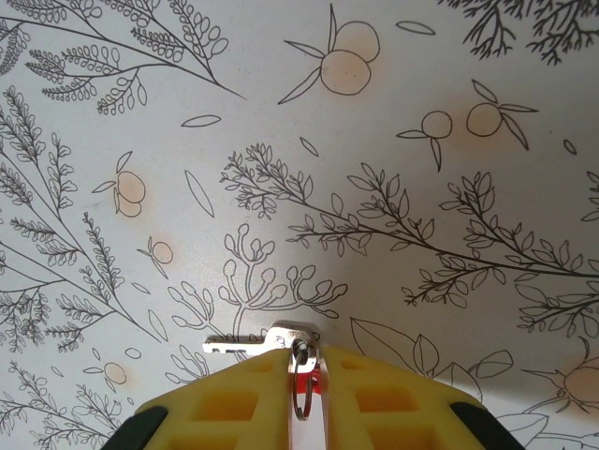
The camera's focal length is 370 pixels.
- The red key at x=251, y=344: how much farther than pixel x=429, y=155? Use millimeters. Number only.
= 28
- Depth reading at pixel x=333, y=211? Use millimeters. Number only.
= 89
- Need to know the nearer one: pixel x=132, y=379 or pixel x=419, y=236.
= pixel x=419, y=236
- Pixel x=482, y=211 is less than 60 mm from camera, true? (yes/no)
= No.
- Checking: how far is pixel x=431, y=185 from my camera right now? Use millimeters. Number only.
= 81
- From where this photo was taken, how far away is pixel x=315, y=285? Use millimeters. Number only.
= 96
